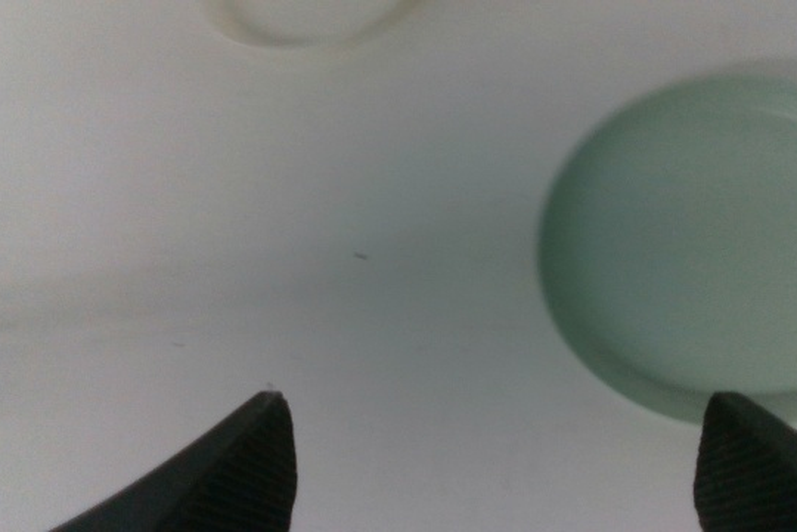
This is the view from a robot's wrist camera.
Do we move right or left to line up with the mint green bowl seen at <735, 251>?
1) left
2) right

2

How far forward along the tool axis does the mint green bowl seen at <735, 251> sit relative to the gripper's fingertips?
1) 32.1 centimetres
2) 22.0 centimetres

2

